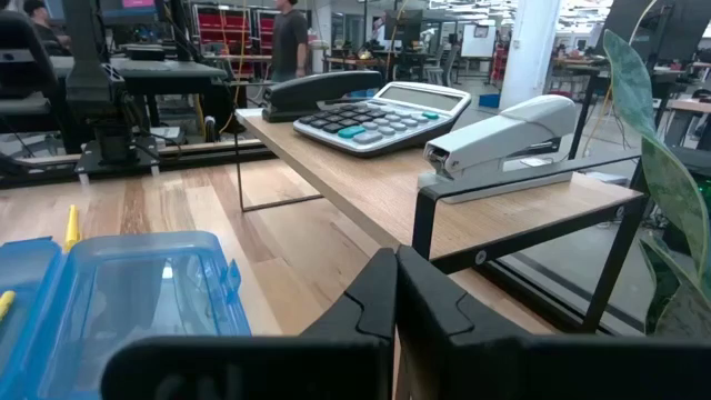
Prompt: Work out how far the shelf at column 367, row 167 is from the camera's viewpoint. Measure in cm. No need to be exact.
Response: ~30 centimetres

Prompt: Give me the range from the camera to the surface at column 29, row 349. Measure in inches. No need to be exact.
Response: ~10 inches

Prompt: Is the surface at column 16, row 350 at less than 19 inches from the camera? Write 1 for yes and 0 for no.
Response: 1

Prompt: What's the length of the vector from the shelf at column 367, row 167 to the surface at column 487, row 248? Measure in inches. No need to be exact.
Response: ~5 inches

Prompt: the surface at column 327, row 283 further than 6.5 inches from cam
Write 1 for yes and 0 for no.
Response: 1

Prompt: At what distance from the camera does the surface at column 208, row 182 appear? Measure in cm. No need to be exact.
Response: ~66 centimetres

